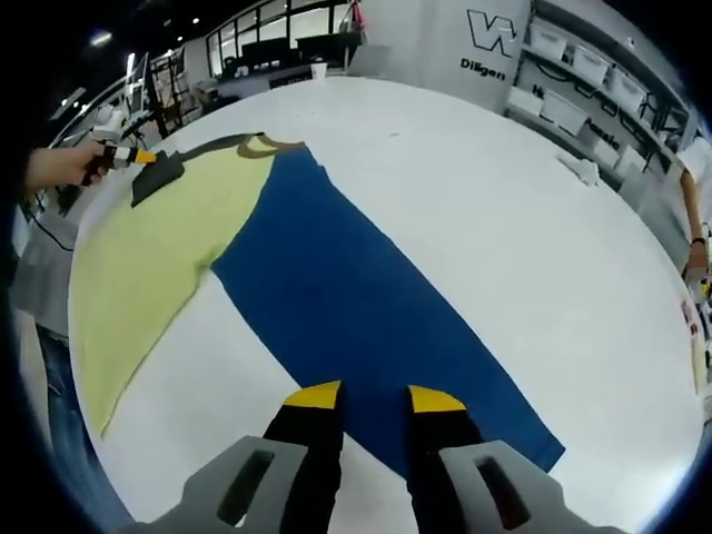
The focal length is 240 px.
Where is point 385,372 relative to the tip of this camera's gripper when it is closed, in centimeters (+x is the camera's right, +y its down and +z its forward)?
(-0.2, 0.2, 0.9)

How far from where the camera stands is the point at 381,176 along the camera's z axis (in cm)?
25.7

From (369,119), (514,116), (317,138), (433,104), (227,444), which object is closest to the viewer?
(227,444)

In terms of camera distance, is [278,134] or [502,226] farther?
[278,134]

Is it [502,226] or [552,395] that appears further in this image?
[502,226]

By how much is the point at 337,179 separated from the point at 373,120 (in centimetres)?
23.3

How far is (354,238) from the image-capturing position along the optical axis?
7.70 inches

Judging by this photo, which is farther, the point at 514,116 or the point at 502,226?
the point at 514,116

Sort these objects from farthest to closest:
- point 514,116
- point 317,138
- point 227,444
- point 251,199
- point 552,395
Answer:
point 514,116, point 317,138, point 251,199, point 552,395, point 227,444

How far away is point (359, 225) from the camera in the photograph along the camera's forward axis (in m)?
0.20

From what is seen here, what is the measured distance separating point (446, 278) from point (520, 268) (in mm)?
84

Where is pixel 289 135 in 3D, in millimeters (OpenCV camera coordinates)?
(-135, -242, 327)

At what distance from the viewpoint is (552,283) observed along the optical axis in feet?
0.61

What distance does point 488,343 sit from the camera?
152mm

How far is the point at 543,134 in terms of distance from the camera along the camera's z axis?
4.557ft

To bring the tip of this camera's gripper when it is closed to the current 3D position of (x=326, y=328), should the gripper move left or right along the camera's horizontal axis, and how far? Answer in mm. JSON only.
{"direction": "left", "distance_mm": 40}

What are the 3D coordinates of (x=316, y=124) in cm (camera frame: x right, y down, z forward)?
(-9.8, -28.4, 35.7)

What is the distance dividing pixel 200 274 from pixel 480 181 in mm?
338

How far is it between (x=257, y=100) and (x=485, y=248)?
0.79 m

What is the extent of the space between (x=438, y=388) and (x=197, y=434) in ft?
0.55

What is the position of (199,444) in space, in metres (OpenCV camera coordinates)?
(-0.114, 0.111, 0.096)

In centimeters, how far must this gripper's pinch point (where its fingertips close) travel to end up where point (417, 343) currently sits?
3.2

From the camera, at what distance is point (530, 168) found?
33.6 cm

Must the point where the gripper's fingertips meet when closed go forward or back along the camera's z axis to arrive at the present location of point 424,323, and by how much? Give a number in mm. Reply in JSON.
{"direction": "forward", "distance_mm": 30}

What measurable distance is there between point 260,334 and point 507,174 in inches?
15.37

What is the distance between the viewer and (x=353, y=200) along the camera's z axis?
0.23 metres

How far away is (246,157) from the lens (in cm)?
27.7
